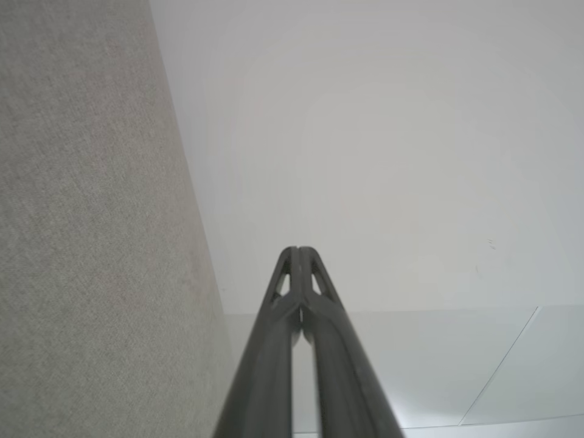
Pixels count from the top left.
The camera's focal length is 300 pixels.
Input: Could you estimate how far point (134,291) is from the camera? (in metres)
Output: 0.232 meters
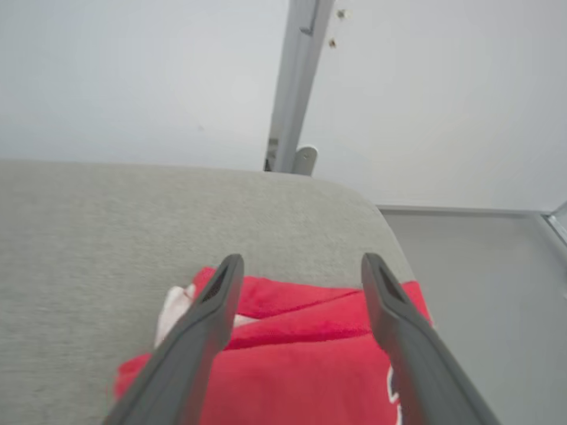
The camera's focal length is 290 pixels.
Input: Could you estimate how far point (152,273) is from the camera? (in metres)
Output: 0.244 meters
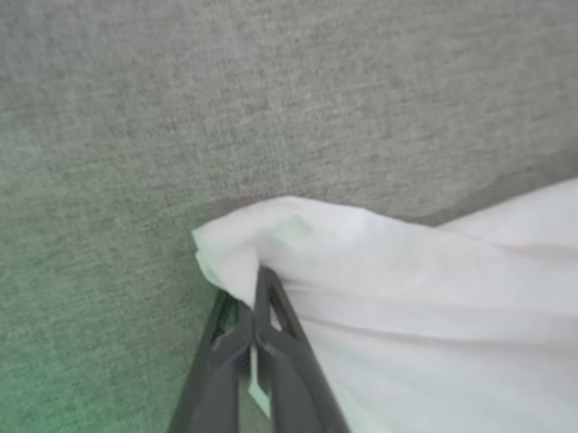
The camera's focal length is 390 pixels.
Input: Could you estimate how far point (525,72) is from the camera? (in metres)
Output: 0.100 meters
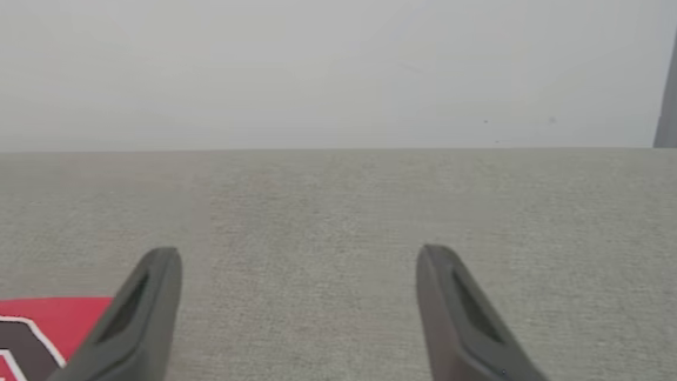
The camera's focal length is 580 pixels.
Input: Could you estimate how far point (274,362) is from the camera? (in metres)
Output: 0.277 meters
